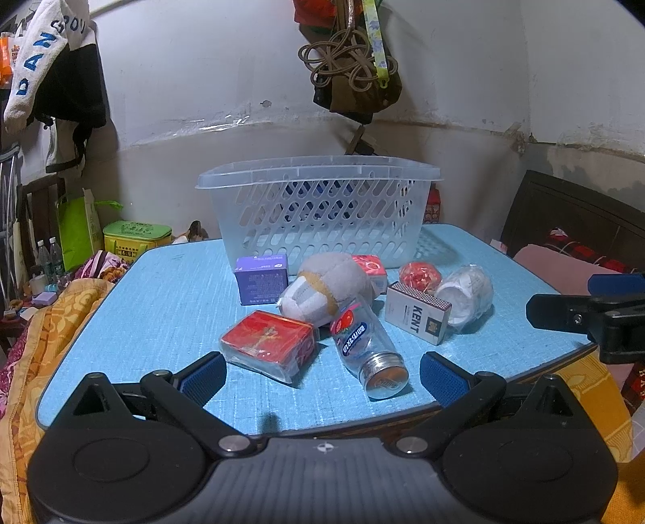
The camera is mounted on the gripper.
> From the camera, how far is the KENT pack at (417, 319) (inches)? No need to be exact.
approximately 10 inches
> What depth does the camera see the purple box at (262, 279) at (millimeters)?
approximately 290 millimeters
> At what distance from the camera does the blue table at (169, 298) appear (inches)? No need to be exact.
approximately 12 inches
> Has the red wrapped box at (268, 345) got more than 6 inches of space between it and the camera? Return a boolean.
true
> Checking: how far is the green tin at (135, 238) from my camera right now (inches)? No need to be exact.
approximately 37 inches
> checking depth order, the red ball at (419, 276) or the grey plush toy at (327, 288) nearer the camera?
the grey plush toy
